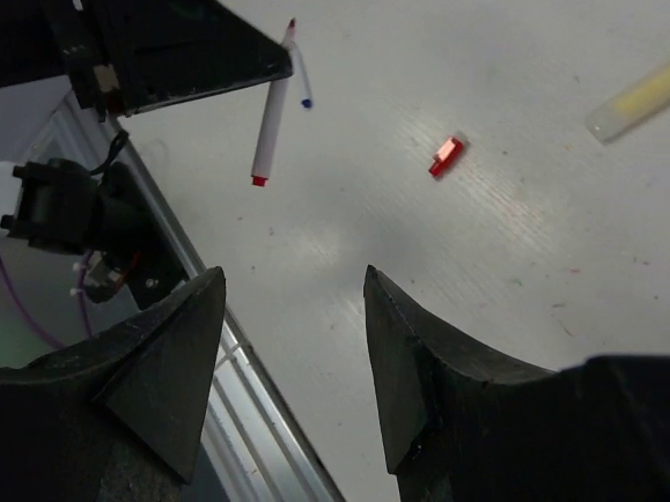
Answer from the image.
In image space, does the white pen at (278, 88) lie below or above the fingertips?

above

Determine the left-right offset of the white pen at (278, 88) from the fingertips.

left by 1.1 cm

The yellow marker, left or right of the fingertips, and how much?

right by 24.2 cm

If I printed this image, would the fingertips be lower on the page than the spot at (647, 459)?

no

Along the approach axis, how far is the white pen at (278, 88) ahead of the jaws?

roughly 12.0 cm

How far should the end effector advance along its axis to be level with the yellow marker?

roughly 19.0 cm

